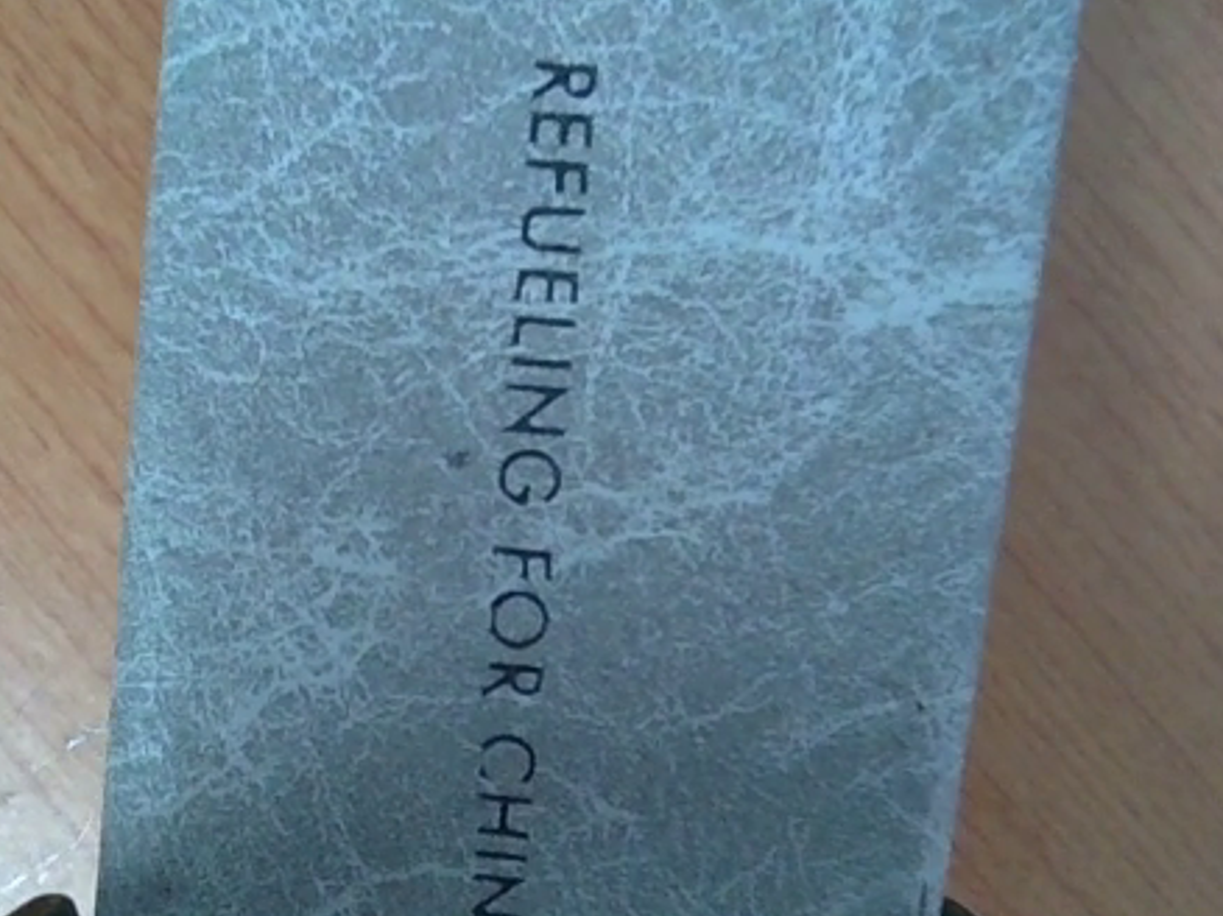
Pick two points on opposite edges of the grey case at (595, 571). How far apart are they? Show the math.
True size ~ 6.2 cm
Opposite edges: (128, 536), (982, 600)
Size in pixels = sqrt((982 - 128)**2 + (600 - 536)**2) = 856 px
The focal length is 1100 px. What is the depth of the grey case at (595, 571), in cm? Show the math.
Depth = focal length * true size / size in pixels = 1100 * 6.2 / 856 = 8.0 cm
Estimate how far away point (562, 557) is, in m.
0.079
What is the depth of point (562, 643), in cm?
7.9
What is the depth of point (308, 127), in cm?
7.7
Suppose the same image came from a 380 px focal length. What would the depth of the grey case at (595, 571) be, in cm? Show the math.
Depth = focal length * true size / size in pixels = 380 * 6.2 / 856 = 2.8 cm
